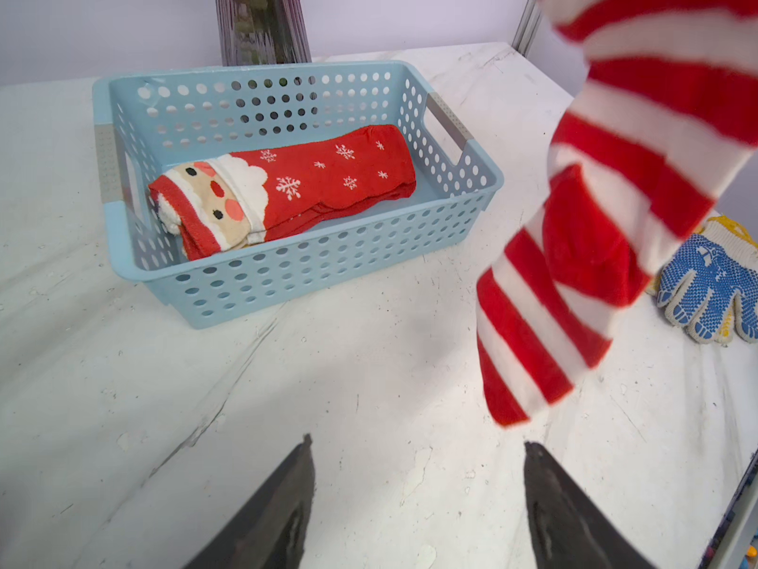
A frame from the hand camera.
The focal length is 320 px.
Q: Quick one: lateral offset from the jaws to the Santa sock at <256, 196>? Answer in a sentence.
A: The left-right offset of the Santa sock at <256, 196> with respect to the end effector is 149 millimetres to the left.
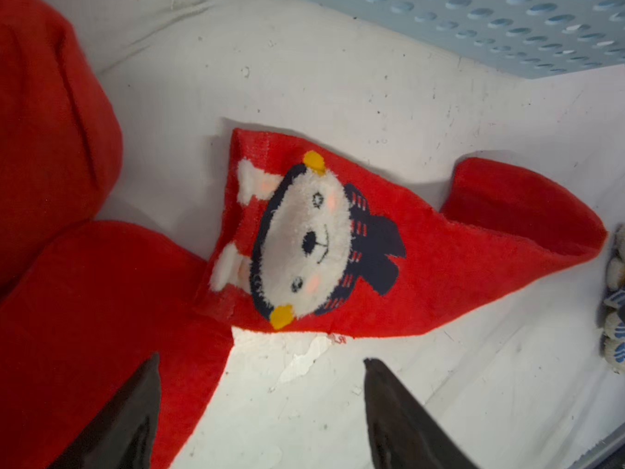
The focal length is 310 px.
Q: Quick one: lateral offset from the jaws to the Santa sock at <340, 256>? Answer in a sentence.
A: The left-right offset of the Santa sock at <340, 256> with respect to the end effector is 33 millimetres to the right.
